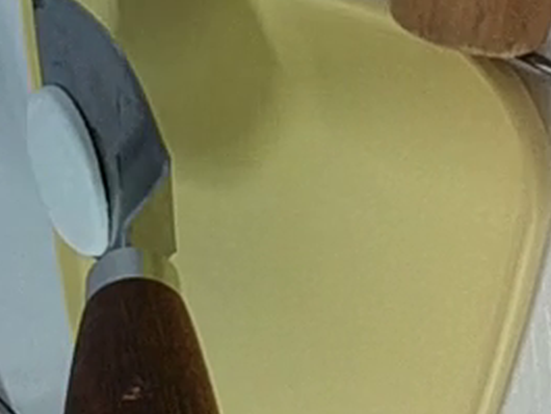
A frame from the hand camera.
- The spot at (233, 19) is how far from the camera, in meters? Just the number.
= 0.19
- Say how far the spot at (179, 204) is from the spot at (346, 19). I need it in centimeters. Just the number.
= 11
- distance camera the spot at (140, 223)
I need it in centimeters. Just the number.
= 19
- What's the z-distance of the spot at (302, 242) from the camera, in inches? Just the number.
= 8
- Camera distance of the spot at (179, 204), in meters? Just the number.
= 0.25
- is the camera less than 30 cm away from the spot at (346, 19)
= Yes.
